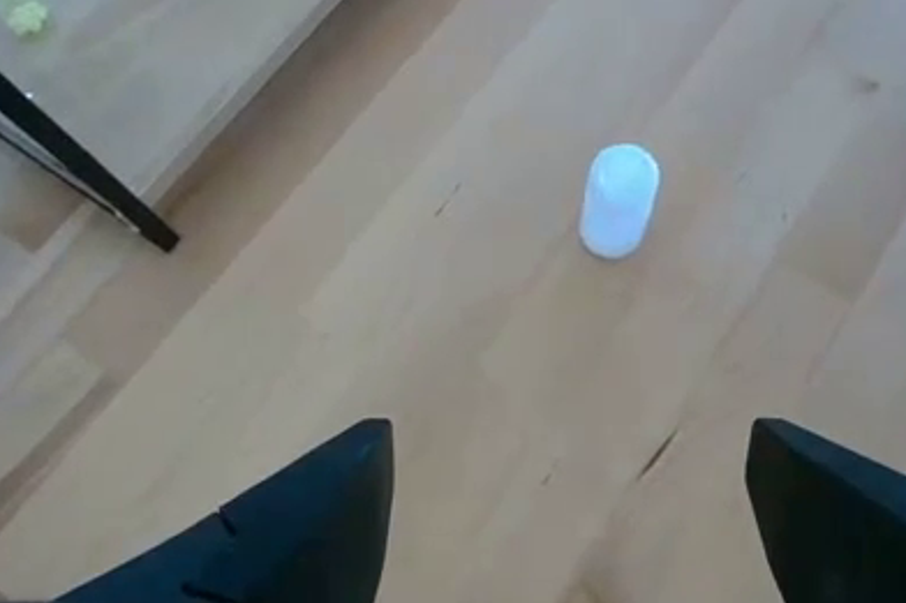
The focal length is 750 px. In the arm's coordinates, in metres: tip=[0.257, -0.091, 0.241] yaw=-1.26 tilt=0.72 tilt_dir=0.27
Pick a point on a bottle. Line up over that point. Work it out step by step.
Bottle: pixel (21, 15)
Spot straight below the gripper: (505, 571)
Offset right in the image ≈ -0.255 m
Offset up in the image ≈ 0.275 m
Image right, in the arm's axes = (cos(yaw), sin(yaw)) = (cos(-1.26), sin(-1.26)) = (0.306, -0.952)
Image up, in the arm's axes = (-sin(yaw), cos(yaw)) = (0.952, 0.306)
Move = offset right * image right + offset up * image up = -0.255 * (0.306, -0.952) + 0.275 * (0.952, 0.306) = (0.184, 0.327) m
Goal = tip + move = (0.257, -0.091) + (0.184, 0.327) = (0.441, 0.236) m
Length of the move = sqrt(0.184^2 + 0.327^2) = 0.375 m
Lined up already (within 0.02 m)? 0.375 >= 0.02, so no
